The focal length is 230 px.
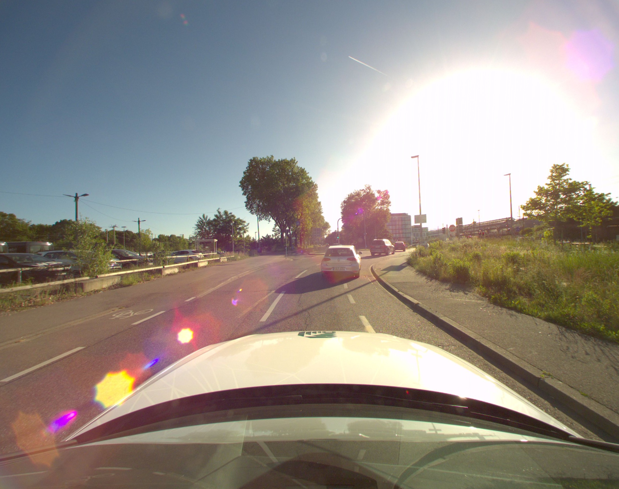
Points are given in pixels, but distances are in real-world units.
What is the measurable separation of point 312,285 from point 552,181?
69.2 ft

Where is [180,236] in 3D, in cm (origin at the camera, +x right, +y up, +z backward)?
(-4206, 199, -7314)

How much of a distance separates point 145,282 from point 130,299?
3324mm

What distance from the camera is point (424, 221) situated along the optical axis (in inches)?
781

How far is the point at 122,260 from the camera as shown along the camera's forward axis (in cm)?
1372

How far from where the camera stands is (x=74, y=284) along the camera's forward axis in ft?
26.9

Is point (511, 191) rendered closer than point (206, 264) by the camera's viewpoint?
No

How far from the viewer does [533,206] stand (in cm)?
1739

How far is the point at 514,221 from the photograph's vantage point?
2618 cm

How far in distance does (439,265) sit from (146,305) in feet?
33.7

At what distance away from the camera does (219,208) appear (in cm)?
3379

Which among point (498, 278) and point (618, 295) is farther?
point (498, 278)

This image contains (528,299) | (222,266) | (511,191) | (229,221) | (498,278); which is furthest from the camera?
(229,221)

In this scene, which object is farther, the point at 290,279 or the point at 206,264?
the point at 206,264

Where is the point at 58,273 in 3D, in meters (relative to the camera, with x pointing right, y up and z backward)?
(-11.72, -1.37, -10.65)

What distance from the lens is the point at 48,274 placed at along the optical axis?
10.3m

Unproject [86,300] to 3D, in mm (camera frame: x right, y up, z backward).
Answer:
(-7164, -1773, -7291)

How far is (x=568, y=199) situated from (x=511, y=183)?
11.7m

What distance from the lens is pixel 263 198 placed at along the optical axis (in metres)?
51.5

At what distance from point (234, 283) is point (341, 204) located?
68606 millimetres

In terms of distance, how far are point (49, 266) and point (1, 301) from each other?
167 inches

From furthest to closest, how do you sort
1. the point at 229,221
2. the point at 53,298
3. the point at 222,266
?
1. the point at 229,221
2. the point at 222,266
3. the point at 53,298

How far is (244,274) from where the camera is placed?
43.0ft
